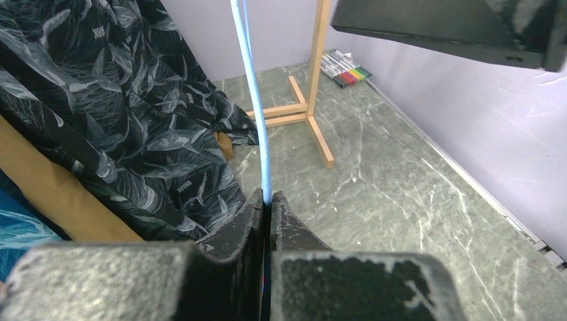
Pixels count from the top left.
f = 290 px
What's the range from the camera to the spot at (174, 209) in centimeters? 32.2 cm
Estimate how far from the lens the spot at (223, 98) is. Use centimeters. 54.1 cm
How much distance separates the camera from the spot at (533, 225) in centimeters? 50.3 cm
